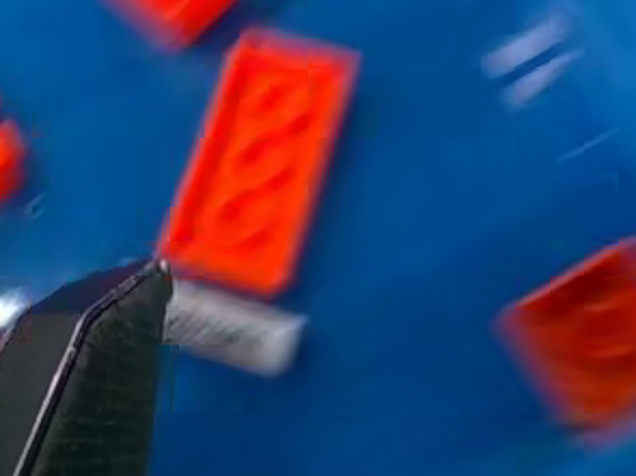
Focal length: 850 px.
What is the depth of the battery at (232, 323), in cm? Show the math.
Real size ≈ 1.6 cm
Opposite edges: (220, 363), (242, 296)
Apparent size = √((242 − 220)² + (363 − 296)²) = 71 px
Distance from the camera = focal length × real size / apparent size = 850 × 1.6 / 71 = 19.2 cm
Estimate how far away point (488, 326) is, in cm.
20.1
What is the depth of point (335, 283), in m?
0.205
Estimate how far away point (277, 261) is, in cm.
20.1
